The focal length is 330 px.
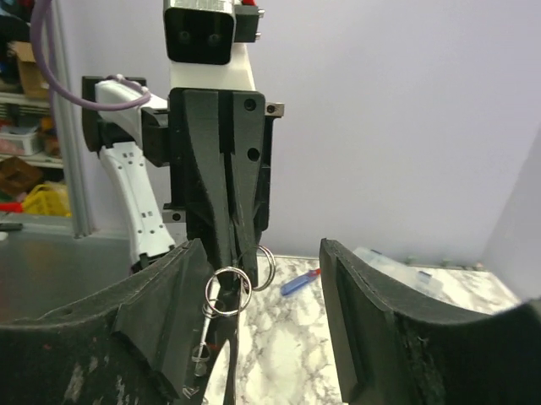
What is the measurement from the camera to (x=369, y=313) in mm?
74

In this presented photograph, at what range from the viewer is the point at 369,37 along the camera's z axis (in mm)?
659

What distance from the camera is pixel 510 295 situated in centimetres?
77.3

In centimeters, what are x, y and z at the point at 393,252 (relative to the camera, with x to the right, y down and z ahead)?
(32.4, 12.9, 89.1)

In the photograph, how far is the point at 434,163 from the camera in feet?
2.575

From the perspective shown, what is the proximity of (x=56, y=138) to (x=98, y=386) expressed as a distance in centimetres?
272.2

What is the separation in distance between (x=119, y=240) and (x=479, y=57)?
0.902m

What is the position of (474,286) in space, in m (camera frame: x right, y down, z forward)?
(0.486, 0.197, 0.791)

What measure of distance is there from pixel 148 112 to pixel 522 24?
29.82 inches

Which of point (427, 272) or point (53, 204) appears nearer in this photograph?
point (427, 272)

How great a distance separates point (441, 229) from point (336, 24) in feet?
1.869

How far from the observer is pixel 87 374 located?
2.34 inches

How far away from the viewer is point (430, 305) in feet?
0.242

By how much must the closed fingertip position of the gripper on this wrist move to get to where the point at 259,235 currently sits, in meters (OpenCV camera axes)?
(-0.004, 0.003, 0.087)

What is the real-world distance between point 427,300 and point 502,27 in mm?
819

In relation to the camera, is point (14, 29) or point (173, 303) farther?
point (14, 29)

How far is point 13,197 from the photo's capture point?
202.1cm

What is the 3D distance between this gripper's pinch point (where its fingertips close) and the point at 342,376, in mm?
63

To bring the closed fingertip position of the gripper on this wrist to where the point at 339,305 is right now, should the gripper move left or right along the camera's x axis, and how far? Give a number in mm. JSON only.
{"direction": "right", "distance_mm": 28}

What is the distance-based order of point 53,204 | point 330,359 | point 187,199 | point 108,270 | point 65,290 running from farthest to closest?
point 53,204 > point 108,270 > point 65,290 > point 330,359 > point 187,199

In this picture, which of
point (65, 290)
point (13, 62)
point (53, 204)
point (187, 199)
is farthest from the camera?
point (53, 204)

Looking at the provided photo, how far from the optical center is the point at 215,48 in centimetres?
20.8

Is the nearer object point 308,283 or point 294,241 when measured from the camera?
point 308,283

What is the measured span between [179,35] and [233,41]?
33mm

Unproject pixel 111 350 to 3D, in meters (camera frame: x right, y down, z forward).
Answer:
(-0.033, 0.030, 0.067)

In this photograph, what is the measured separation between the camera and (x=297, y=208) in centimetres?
81.9

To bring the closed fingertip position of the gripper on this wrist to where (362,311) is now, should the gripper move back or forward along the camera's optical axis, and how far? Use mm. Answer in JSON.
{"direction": "back", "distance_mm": 68}
